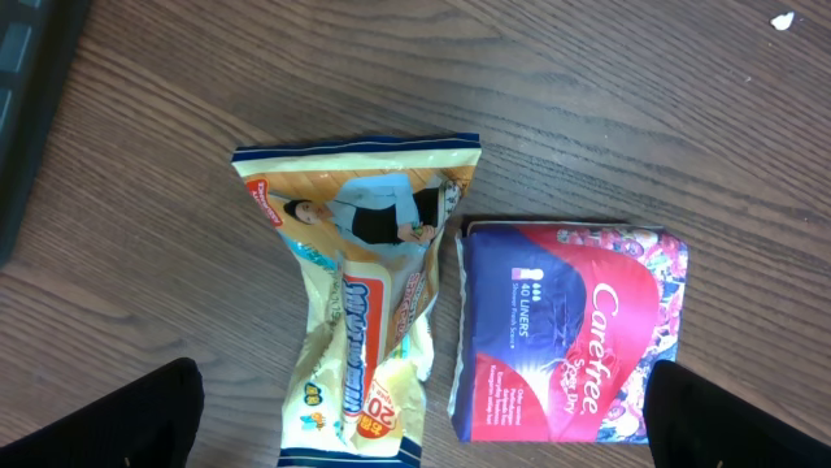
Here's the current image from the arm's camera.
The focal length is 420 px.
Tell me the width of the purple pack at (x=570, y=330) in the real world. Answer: about 120 mm
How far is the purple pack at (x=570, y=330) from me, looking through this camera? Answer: about 231 mm
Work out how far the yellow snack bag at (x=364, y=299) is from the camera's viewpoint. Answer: about 210 mm
